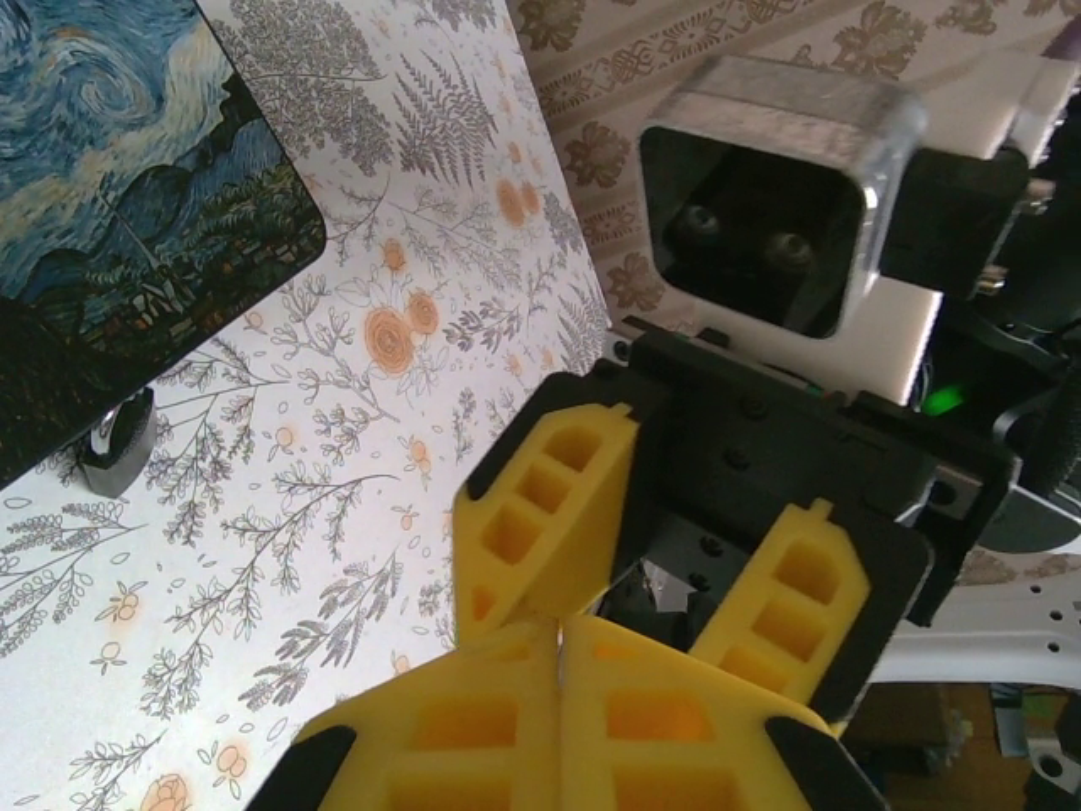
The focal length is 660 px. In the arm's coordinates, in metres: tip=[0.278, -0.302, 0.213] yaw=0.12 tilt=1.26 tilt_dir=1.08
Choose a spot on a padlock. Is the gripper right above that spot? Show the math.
Padlock: at (119, 443)
Where the gripper would land: left of the picture
Gap right in the picture ≈ 0.009 m
Gap up in the picture ≈ 0.070 m
Picture right, in the arm's axes = (cos(yaw), sin(yaw)) = (cos(0.12), sin(0.12)) = (0.993, 0.120)
Picture up, in the arm's axes = (-sin(yaw), cos(yaw)) = (-0.120, 0.993)
Move = gap right × picture right + gap up × picture up = 0.009 × (0.993, 0.120) + 0.070 × (-0.120, 0.993) = (0.001, 0.071) m
Goal = tip + move = (0.278, -0.302) + (0.001, 0.071) = (0.279, -0.231) m
Length of the move = √(0.001² + 0.071²) = 0.071 m
Lined up (within 0.02 m)? 0.071 ≥ 0.02, so no
